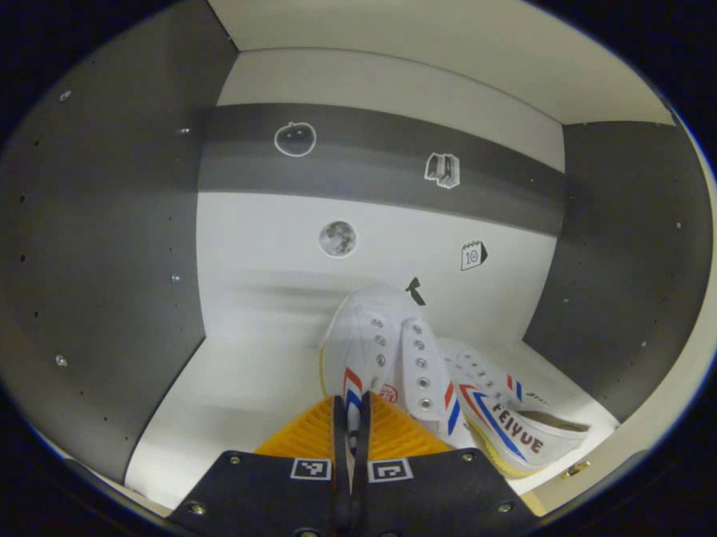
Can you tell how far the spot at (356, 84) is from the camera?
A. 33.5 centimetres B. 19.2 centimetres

B

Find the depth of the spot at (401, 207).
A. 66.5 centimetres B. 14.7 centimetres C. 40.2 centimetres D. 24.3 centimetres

D

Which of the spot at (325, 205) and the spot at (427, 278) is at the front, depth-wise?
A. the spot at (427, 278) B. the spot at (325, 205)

B

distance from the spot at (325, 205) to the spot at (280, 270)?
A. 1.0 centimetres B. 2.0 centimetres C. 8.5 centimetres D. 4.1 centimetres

C

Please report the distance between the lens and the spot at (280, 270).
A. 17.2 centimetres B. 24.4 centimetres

B

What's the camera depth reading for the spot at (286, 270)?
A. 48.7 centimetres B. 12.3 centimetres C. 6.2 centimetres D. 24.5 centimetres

D

